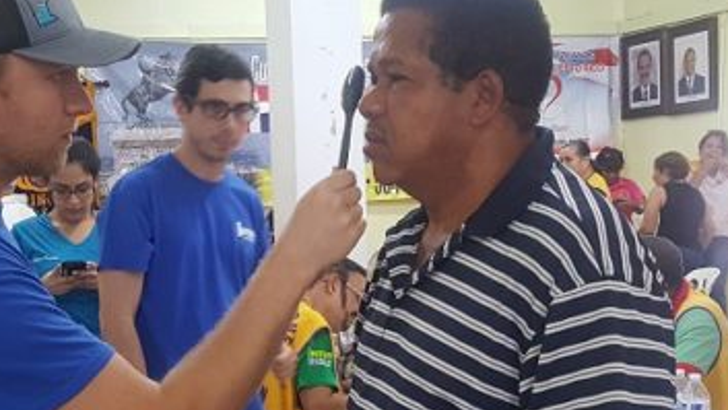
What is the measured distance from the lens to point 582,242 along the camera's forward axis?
1045mm

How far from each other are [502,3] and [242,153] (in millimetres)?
6818

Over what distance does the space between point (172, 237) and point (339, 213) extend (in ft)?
4.48

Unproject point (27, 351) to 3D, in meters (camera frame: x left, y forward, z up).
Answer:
(0.32, 0.98, -0.14)

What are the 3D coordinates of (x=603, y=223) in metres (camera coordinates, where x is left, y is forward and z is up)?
(-0.23, 1.08, -0.02)

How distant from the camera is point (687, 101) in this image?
8.64 m

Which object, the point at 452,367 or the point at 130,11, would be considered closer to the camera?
the point at 452,367

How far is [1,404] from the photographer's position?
976 millimetres

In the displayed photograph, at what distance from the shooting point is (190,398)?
1036 millimetres

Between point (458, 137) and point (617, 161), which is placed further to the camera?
point (617, 161)

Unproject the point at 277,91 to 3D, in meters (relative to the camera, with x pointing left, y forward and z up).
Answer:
(0.34, 4.14, 0.43)

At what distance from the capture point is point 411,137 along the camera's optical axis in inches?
45.5

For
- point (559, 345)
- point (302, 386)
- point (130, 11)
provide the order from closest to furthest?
point (559, 345) → point (302, 386) → point (130, 11)

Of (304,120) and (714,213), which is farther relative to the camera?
(714,213)

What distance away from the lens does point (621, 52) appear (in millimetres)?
9351

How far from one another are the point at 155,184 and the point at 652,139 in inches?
283

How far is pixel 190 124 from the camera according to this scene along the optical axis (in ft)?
8.16

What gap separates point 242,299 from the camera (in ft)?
3.59

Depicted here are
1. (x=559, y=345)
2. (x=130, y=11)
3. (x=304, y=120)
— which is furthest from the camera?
(x=130, y=11)

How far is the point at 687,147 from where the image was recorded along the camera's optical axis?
8710 mm

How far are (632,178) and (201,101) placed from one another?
7.29m

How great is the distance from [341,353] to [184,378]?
1964 millimetres

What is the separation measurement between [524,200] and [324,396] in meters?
1.71
